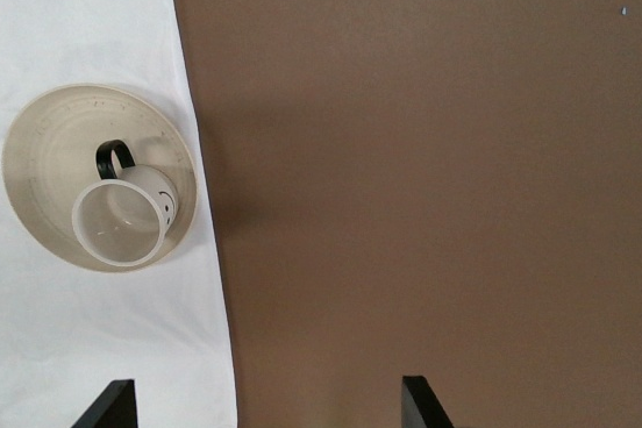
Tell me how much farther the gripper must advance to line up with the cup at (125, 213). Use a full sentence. Ignoring sideways offset, the cup at (125, 213) is ahead of the fingertips along the tool axis by 38.8 centimeters.
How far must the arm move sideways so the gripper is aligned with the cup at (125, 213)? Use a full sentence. The side-to-side move that centers the gripper on the cup at (125, 213) is 19.7 centimeters to the left.
